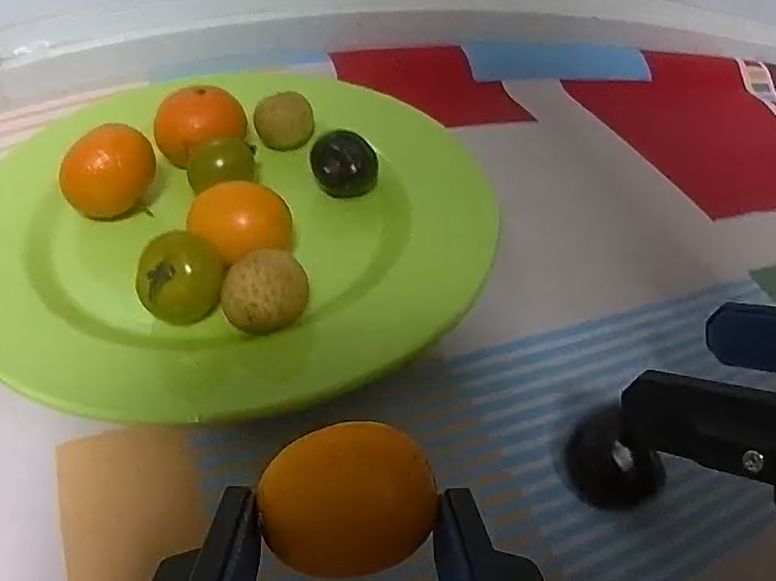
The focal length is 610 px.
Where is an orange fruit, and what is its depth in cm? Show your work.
Location: (349, 511)
Endpoints: (261, 523), (434, 478)
Apparent size = √((434 − 261)² + (523 − 478)²) = 179 px
Physical size ≈ 3.3 cm
Distance = focal length × physical size / apparent size = 610 × 3.3 / 179 = 11.2 cm
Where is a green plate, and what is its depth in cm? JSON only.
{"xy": [404, 273], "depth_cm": 20.5}
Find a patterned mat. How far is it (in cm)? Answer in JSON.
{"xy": [702, 154], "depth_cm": 31.1}
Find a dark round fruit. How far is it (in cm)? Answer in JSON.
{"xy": [612, 466], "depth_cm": 16.9}
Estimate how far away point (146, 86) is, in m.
0.282
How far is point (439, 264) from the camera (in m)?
0.204
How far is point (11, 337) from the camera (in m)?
0.172
